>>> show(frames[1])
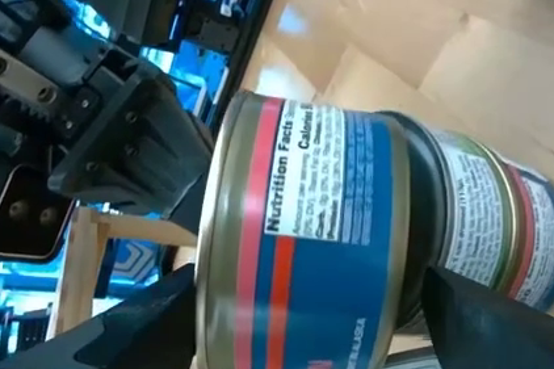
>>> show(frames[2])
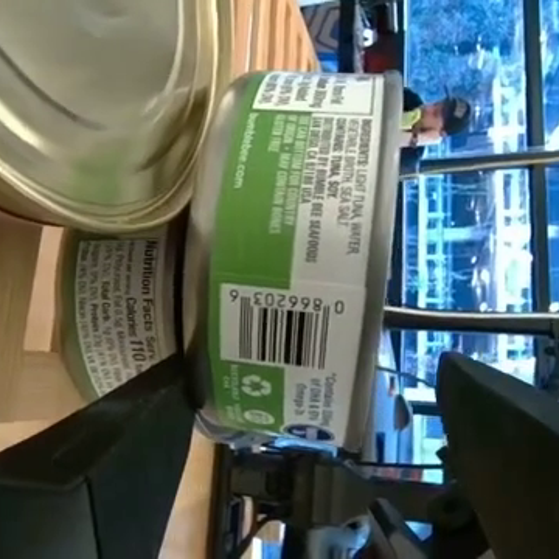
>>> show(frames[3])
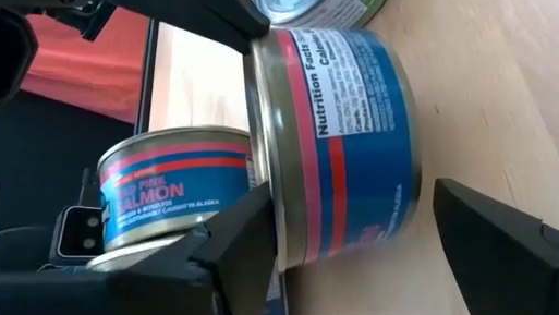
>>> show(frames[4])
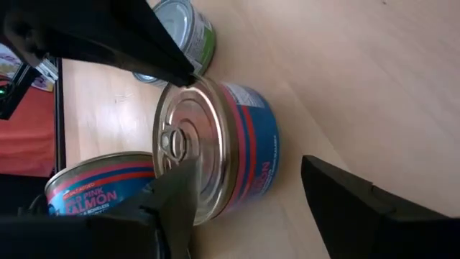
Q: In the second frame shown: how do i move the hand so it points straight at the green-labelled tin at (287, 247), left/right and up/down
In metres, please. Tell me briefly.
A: About 0.004 m to the left and 0.032 m up.
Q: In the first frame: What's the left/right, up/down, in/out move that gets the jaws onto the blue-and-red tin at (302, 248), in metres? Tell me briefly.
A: I'd say 0.005 m to the left, 0.014 m up and 0.010 m back.
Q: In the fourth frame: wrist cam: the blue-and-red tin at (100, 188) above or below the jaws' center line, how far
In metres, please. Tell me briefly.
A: The blue-and-red tin at (100, 188) is 0.030 m down.
